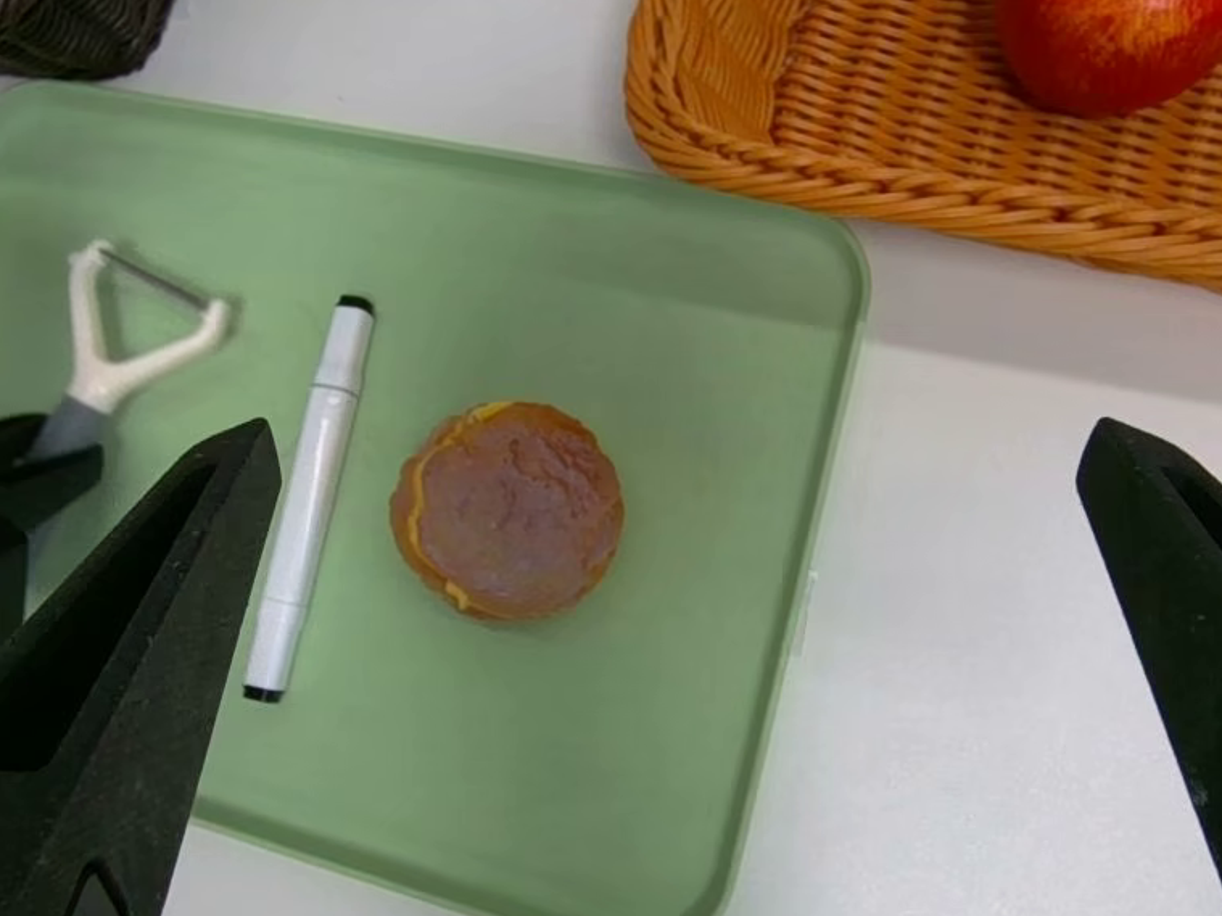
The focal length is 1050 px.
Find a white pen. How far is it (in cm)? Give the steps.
Pixel: (337, 385)
Opposite edges: (260, 701), (358, 297)
Span in pixels = sqrt((358 - 260)^2 + (701 - 297)^2) = 416 px
Actual span: about 15.4 cm
Depth = focal length * actual span / span in pixels = 1050 * 15.4 / 416 = 38.9 cm
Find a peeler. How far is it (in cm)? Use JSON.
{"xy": [107, 377], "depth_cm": 41.7}
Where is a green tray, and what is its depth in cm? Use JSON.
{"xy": [507, 768], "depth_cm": 36.6}
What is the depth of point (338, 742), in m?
0.377
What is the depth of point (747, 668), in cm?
36.0
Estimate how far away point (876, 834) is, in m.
0.343
